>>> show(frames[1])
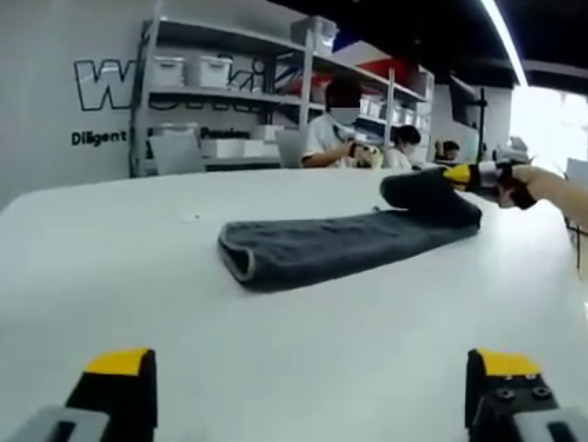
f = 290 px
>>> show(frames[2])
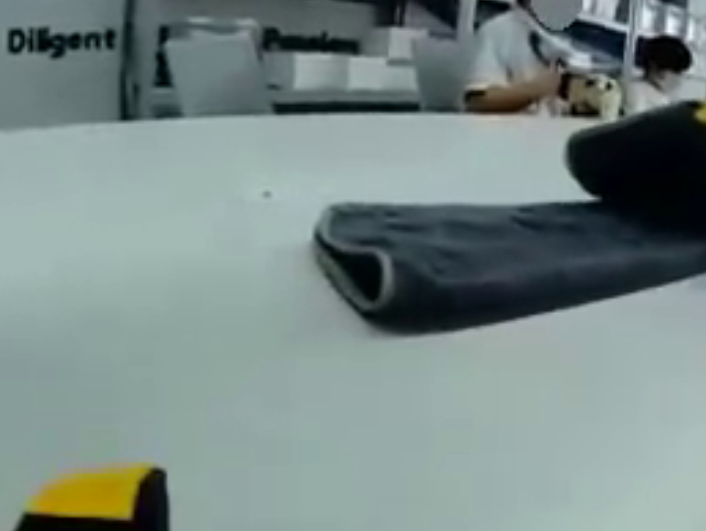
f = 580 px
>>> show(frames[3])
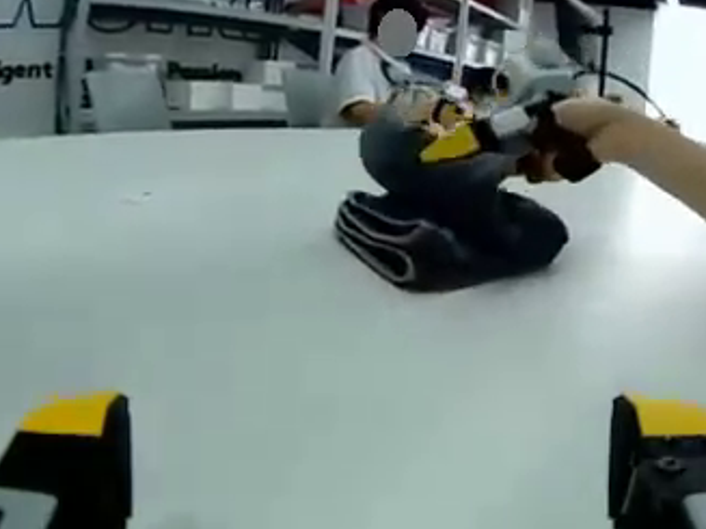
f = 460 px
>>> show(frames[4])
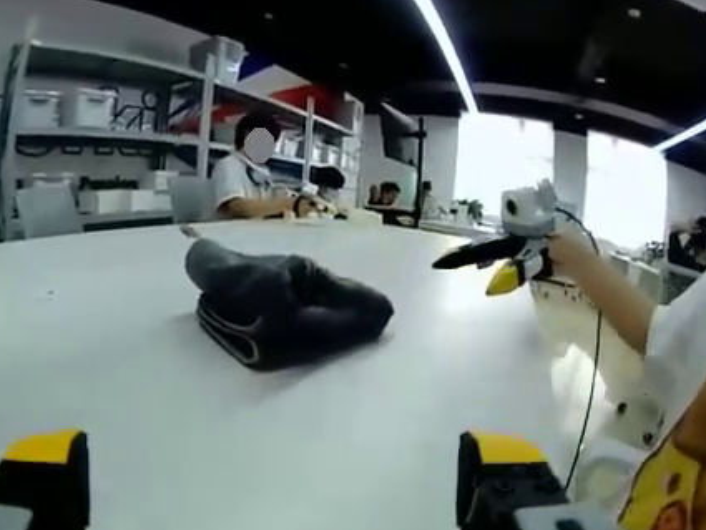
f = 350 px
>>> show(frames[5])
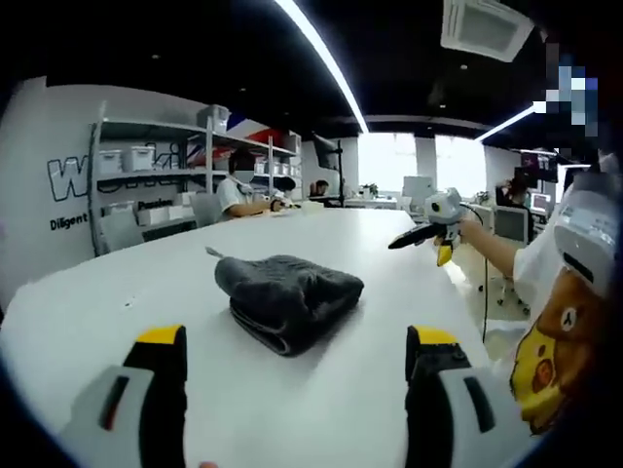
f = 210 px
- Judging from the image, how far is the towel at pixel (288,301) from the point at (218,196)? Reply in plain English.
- About 162 cm.
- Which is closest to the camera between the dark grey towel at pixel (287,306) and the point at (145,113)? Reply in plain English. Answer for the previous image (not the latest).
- Should be the dark grey towel at pixel (287,306).
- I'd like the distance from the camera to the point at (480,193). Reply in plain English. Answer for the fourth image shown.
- Close to 600 cm.
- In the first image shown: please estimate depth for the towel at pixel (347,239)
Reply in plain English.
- It's about 39 cm away.
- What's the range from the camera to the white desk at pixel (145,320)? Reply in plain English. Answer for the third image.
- Its depth is about 25 cm.
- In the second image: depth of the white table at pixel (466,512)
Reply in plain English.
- Roughly 17 cm from the viewpoint.
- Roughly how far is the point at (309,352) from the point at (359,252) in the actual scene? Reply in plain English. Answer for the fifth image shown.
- That's roughly 42 cm.
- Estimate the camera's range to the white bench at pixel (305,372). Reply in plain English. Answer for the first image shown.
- Its depth is about 18 cm.
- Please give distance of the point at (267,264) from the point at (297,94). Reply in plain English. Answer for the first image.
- It comes to 327 cm.
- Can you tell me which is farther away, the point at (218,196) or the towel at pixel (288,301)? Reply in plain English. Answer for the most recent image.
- The point at (218,196), I'd say.
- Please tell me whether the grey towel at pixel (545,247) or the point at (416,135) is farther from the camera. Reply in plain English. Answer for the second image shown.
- The point at (416,135) is deeper.
